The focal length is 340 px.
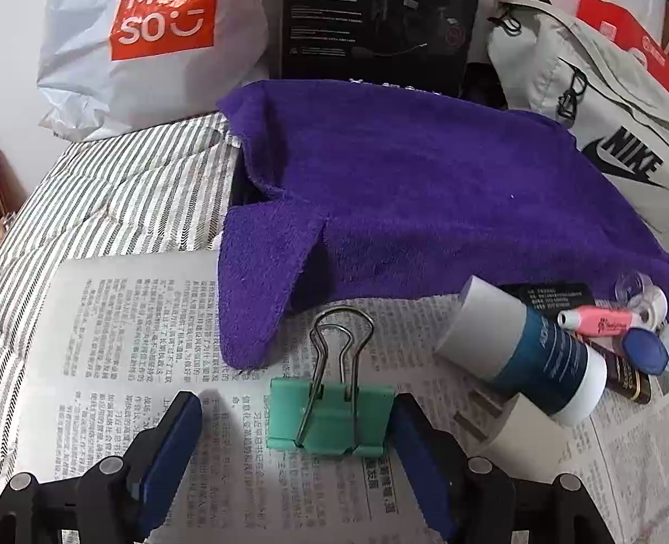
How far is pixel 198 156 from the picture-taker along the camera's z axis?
23.2 cm

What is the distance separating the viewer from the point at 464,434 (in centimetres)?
11.4

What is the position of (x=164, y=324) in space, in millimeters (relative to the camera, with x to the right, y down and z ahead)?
(-73, 21, 131)

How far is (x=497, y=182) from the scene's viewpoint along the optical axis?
24.2 cm

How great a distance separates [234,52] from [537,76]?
12.70 inches

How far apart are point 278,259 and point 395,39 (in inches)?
12.34

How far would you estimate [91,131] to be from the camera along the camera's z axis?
0.802 ft

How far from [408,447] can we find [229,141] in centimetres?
25.3

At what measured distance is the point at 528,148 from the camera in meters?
0.298

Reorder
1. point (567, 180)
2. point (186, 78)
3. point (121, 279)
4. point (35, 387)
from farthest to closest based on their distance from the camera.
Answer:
point (567, 180) > point (186, 78) > point (121, 279) > point (35, 387)

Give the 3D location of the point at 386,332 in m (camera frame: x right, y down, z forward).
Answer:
(0.023, 0.026, 0.144)

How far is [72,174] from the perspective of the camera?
0.217 metres

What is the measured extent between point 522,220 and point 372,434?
0.620ft

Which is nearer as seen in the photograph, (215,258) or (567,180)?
(215,258)

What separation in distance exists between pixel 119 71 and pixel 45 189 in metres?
0.118

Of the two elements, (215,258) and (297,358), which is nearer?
(297,358)

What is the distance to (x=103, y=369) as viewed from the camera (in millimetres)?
111

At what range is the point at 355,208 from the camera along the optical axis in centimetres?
19.2

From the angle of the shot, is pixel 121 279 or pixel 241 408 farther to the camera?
pixel 121 279

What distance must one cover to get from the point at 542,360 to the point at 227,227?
0.130 meters

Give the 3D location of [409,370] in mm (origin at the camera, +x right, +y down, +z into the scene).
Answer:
(31, 40, 132)

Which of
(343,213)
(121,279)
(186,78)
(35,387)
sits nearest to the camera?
(35,387)

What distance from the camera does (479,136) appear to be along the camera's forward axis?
0.967 ft
